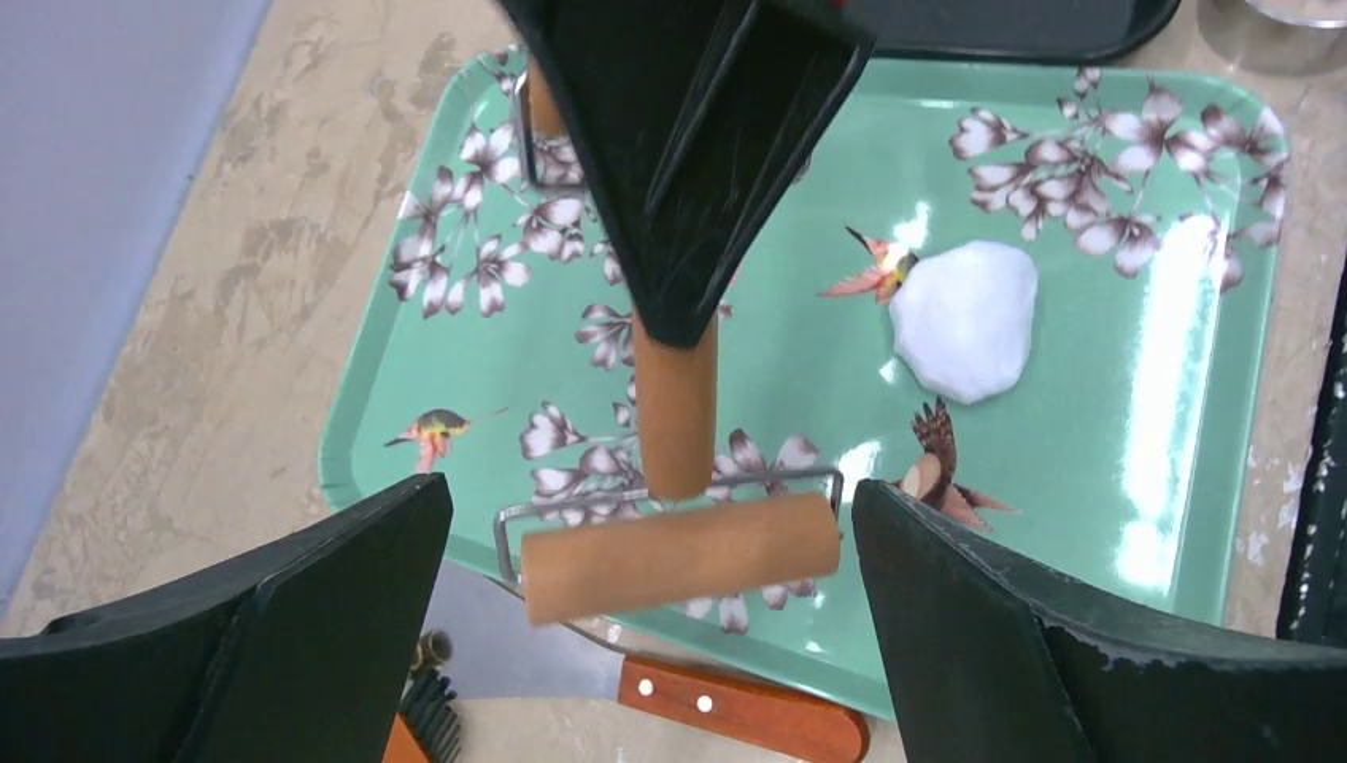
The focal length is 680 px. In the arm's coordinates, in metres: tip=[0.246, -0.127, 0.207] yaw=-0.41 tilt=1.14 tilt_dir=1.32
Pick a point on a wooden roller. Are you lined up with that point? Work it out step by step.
Wooden roller: at (680, 553)
Where the gripper would land if lowered straight down: (734, 523)
Gap right in the picture ≈ -0.016 m
Gap up in the picture ≈ -0.009 m
Picture right, in the arm's axes = (cos(yaw), sin(yaw)) = (cos(-0.41), sin(-0.41)) = (0.917, -0.399)
Picture up, in the arm's axes = (-sin(yaw), cos(yaw)) = (0.399, 0.917)
Move = gap right × picture right + gap up × picture up = -0.016 × (0.917, -0.399) + (-0.009) × (0.399, 0.917) = (-0.018, -0.002) m
New position = tip + move = (0.246, -0.127) + (-0.018, -0.002) = (0.228, -0.129) m
Length of the move = √((-0.018)² + (-0.002)²) = 0.018 m
Lined up (within 0.02 m)? 0.018 < 0.02, so yes
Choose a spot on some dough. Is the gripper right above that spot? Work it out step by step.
Dough: at (964, 315)
Where the gripper would land if lowered straight down: (734, 523)
Gap right in the picture ≈ 0.082 m
Gap up in the picture ≈ 0.095 m
Picture right, in the arm's axes = (cos(yaw), sin(yaw)) = (cos(-0.41), sin(-0.41)) = (0.917, -0.399)
Picture up, in the arm's axes = (-sin(yaw), cos(yaw)) = (0.399, 0.917)
Move = gap right × picture right + gap up × picture up = 0.082 × (0.917, -0.399) + 0.095 × (0.399, 0.917) = (0.113, 0.054) m
New position = tip + move = (0.246, -0.127) + (0.113, 0.054) = (0.359, -0.073) m
Length of the move = √(0.113² + 0.054²) = 0.125 m
Lined up (within 0.02 m)? 0.125 ≥ 0.02, so no
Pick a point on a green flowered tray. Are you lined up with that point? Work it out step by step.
Green flowered tray: at (796, 358)
Where the gripper would land if lowered straight down: (734, 523)
Gap right in the picture ≈ 0.003 m
Gap up in the picture ≈ 0.090 m
Picture right, in the arm's axes = (cos(yaw), sin(yaw)) = (cos(-0.41), sin(-0.41)) = (0.917, -0.399)
Picture up, in the arm's axes = (-sin(yaw), cos(yaw)) = (0.399, 0.917)
Move = gap right × picture right + gap up × picture up = 0.003 × (0.917, -0.399) + 0.090 × (0.399, 0.917) = (0.039, 0.081) m
New position = tip + move = (0.246, -0.127) + (0.039, 0.081) = (0.285, -0.046) m
Length of the move = √(0.039² + 0.081²) = 0.090 m
Lined up (within 0.02 m)? 0.090 ≥ 0.02, so no
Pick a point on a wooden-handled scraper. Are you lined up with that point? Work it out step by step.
Wooden-handled scraper: at (739, 706)
Where the gripper would land if lowered straight down: (734, 523)
Gap right in the picture ≈ -0.027 m
Gap up in the picture ≈ -0.072 m
Picture right, in the arm's axes = (cos(yaw), sin(yaw)) = (cos(-0.41), sin(-0.41)) = (0.917, -0.399)
Picture up, in the arm's axes = (-sin(yaw), cos(yaw)) = (0.399, 0.917)
Move = gap right × picture right + gap up × picture up = -0.027 × (0.917, -0.399) + (-0.072) × (0.399, 0.917) = (-0.053, -0.055) m
New position = tip + move = (0.246, -0.127) + (-0.053, -0.055) = (0.193, -0.182) m
Length of the move = √((-0.053)² + (-0.055)²) = 0.076 m
Lined up (within 0.02 m)? 0.076 ≥ 0.02, so no
